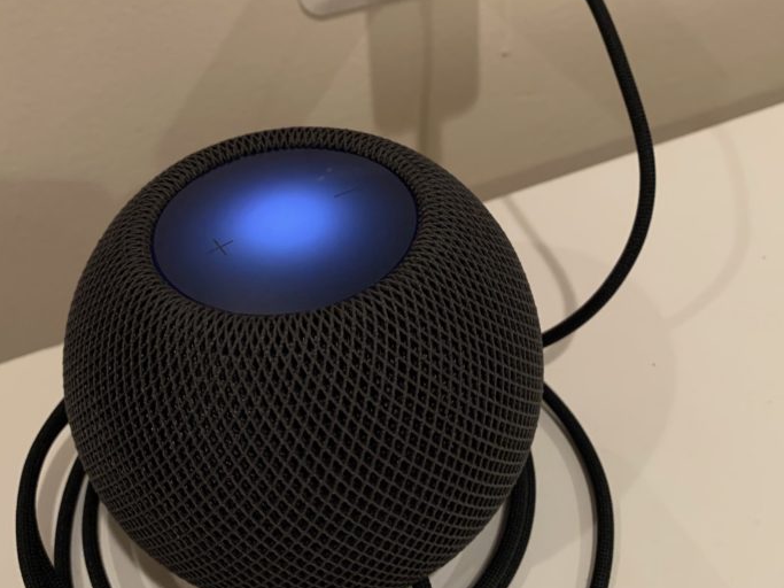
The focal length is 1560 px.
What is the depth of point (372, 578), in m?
0.32
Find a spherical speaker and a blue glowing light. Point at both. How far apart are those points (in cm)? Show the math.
Spherical speaker: pixel (304, 368), depth ~ 30.2 cm
Blue glowing light: pixel (285, 230), depth ~ 32.3 cm
Difference in the image plane ~ 2.7 cm
Depth difference = 32.3 - 30.2 = 2.1 cm
Straight-line distance = sqrt(difference in the image plane**2 + depth difference**2) = sqrt(2.7**2 + 2.1**2) = 3.4 cm
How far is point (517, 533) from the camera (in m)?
0.36
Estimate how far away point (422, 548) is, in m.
0.32
